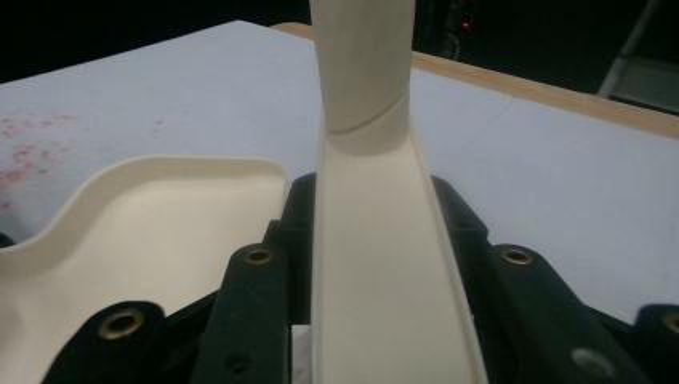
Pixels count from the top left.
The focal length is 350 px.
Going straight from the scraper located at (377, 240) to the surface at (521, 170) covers 7 in.
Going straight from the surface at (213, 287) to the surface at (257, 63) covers 11 in.
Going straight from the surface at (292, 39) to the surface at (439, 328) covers 17 in.
